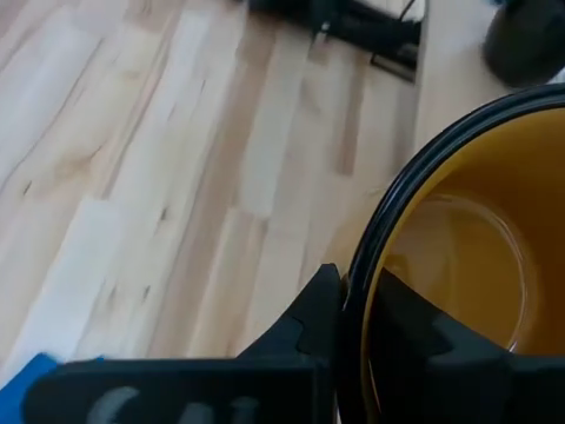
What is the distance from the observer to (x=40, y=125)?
0.391 meters

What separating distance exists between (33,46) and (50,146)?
12.2 cm

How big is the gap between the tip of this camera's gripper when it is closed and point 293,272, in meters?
0.295

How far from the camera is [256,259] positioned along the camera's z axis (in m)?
0.396

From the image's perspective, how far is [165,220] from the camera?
1.269 feet

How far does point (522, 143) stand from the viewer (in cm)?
10.0

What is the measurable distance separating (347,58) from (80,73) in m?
0.338

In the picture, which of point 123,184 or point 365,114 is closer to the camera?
point 123,184

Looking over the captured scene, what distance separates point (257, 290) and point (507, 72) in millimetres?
333

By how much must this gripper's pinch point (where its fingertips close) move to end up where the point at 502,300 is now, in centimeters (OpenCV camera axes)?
(6.3, 1.3, 2.8)

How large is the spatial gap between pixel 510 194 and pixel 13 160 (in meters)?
0.411

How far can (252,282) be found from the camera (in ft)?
1.265

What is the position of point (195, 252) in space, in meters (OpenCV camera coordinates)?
(-0.084, 0.040, 0.383)

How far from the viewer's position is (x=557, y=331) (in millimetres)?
128

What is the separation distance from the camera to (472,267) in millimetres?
136

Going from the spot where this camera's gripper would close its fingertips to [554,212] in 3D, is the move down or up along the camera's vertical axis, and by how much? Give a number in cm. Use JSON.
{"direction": "up", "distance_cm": 2.0}

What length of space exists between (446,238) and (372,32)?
1.623 feet

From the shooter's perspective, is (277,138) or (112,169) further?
(277,138)

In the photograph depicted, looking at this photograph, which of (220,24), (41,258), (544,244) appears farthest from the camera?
(220,24)

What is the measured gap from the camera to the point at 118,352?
0.333 meters

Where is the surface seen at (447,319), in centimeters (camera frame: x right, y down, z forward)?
(3.1, 2.0, 6.9)

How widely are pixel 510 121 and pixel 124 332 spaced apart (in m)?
0.342

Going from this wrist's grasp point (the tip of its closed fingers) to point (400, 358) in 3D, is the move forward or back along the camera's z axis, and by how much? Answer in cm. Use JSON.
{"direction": "back", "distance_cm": 4.2}

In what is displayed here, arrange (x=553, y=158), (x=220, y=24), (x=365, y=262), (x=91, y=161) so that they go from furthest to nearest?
(x=220, y=24), (x=91, y=161), (x=553, y=158), (x=365, y=262)

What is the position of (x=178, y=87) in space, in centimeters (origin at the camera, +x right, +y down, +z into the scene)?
(-11.9, -14.3, 45.0)

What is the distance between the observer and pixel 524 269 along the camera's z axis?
0.445 feet

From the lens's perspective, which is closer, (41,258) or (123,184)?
(41,258)
